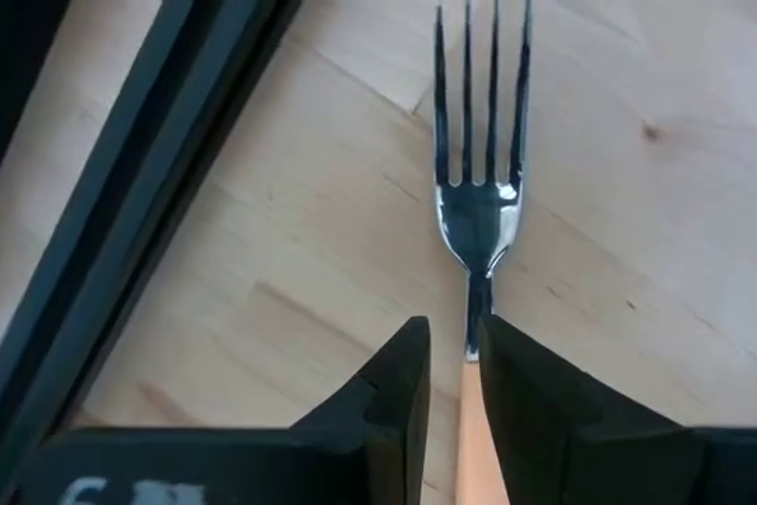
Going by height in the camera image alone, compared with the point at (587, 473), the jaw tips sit higher.
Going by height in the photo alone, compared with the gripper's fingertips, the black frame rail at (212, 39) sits higher.
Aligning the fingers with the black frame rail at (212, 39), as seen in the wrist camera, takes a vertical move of 6.7cm up.
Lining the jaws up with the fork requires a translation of 1.0cm to the right and 2.6cm up.
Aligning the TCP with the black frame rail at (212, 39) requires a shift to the left.
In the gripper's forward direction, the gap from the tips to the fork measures 2.4cm.
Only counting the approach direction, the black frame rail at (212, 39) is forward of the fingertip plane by 1.8cm.
